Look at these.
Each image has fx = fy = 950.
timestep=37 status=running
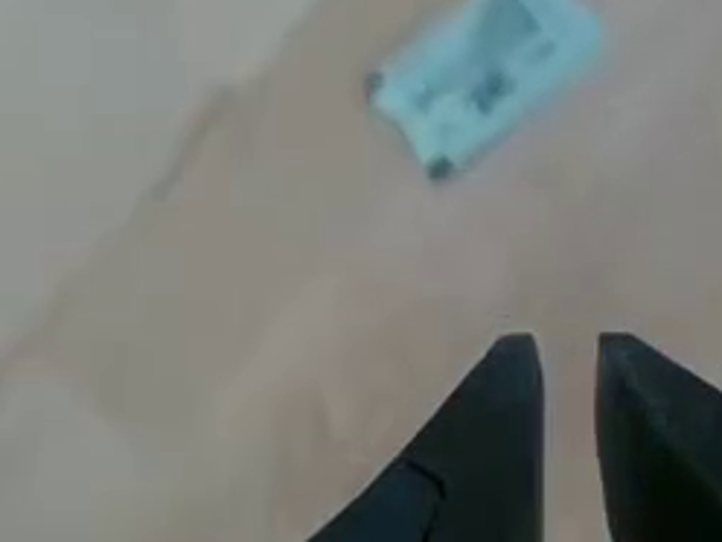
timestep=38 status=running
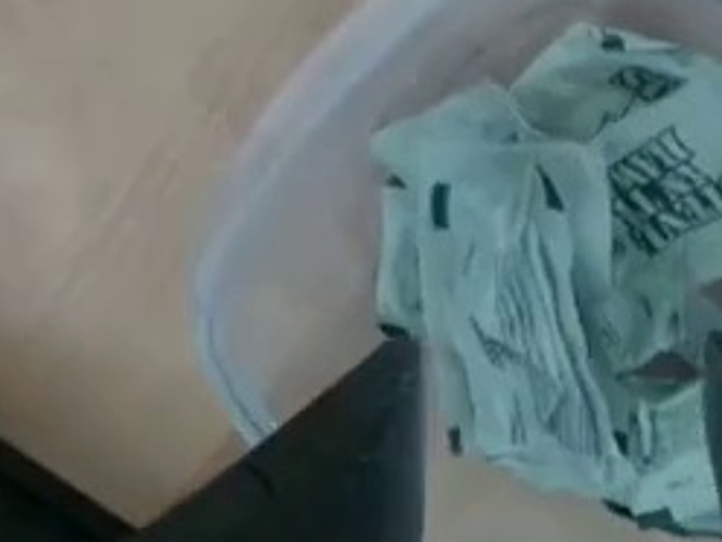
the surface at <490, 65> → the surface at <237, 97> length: 1.8 inches
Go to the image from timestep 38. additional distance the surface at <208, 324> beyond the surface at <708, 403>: 3.3 inches
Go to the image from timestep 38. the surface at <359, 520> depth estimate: 2.9 inches
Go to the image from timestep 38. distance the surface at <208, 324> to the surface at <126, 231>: 0.9 inches
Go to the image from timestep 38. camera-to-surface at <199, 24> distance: 6.4 inches
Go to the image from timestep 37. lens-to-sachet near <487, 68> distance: 9.8 inches
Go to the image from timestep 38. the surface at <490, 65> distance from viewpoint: 6.1 inches
